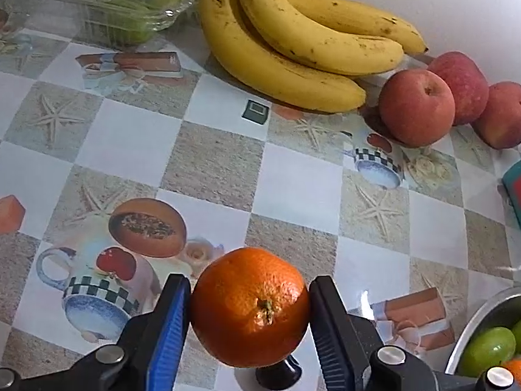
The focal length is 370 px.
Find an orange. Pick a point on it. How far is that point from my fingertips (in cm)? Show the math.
Where the fingertips would meet: at (244, 283), depth ≈ 13.1 cm
Orange: at (250, 299), depth ≈ 10.6 cm
Forward = object depth − fingertip depth = 10.6 − 13.1 = -2.5 cm
Right of the fingertips ≈ 0.2 cm
Down from the fingertips ≈ -0.2 cm
Total distance = √(forward² + right² + down²) = √((-2.5)² + 0.2² + (-0.2)²) = 2.5 cm
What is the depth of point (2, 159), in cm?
23.5
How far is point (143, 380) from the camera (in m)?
0.068
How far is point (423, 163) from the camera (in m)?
0.323
